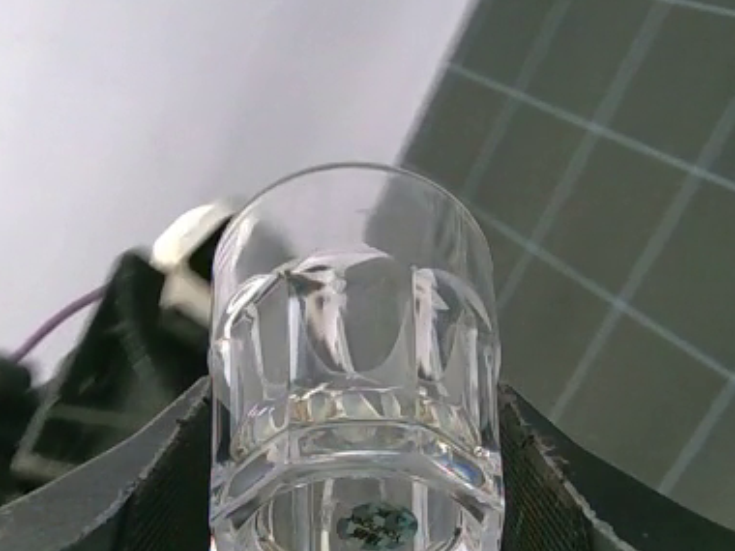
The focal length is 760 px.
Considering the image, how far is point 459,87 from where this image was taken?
0.762 m

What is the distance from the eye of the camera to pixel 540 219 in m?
0.641

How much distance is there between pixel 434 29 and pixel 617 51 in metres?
0.241

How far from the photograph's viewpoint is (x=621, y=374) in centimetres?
54.6

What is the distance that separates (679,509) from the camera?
0.283 ft

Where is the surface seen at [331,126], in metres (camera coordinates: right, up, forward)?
(-0.038, 0.157, 0.812)

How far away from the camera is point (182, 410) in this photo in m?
0.127

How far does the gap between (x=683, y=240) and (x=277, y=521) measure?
18.77 inches

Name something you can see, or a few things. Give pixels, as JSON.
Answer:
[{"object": "clear glass", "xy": [354, 389]}]

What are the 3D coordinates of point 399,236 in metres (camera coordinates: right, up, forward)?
(0.006, 0.007, 0.145)

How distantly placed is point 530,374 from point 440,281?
49.3cm

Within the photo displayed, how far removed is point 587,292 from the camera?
58.7 centimetres

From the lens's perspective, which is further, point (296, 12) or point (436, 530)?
point (296, 12)

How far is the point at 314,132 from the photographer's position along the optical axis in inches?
31.79

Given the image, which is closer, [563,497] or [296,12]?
[563,497]

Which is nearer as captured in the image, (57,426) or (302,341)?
(302,341)

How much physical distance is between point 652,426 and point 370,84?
1.531 feet

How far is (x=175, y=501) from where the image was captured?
0.106m
